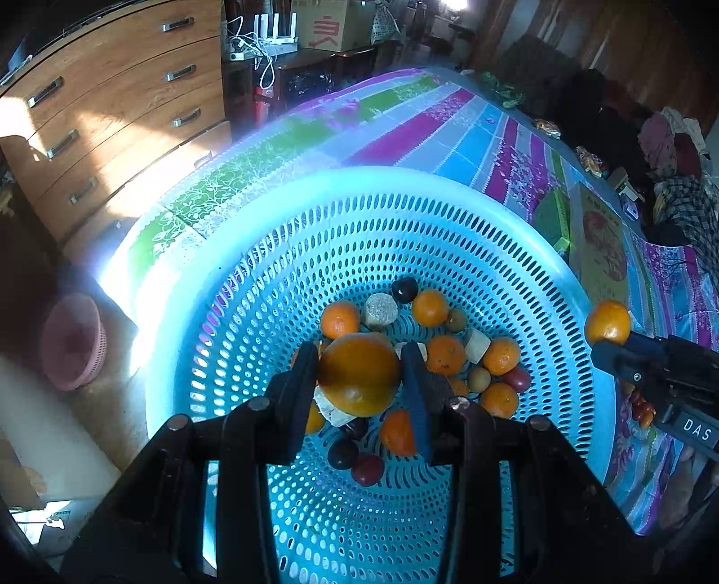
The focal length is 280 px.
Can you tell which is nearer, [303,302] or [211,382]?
[211,382]

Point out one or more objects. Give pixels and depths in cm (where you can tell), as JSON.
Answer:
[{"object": "pink basket", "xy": [74, 342]}, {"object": "orange", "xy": [360, 375], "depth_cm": 10.3}, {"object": "wooden dresser", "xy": [113, 112]}, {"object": "blue perforated basket", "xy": [450, 216], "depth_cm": 24.8}]

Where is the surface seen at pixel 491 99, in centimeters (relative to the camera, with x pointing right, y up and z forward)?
(53.5, 73.3, 79.9)

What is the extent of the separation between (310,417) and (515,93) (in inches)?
47.87

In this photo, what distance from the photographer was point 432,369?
0.226m

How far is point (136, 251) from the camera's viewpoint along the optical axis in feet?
0.811

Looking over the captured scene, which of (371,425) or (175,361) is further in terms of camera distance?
(371,425)

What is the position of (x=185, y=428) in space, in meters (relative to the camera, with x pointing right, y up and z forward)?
(-0.049, -0.041, 0.061)

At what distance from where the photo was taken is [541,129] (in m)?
0.771

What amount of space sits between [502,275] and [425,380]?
0.712 ft

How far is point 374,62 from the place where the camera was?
4.404 ft

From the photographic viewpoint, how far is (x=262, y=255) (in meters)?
0.181

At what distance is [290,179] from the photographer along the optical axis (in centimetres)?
34.0

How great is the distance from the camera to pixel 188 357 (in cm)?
12.4

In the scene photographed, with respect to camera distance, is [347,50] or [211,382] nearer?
[211,382]

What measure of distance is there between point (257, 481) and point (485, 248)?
0.269 metres

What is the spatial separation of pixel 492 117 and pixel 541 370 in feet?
2.625

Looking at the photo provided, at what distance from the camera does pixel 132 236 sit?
9.98 inches
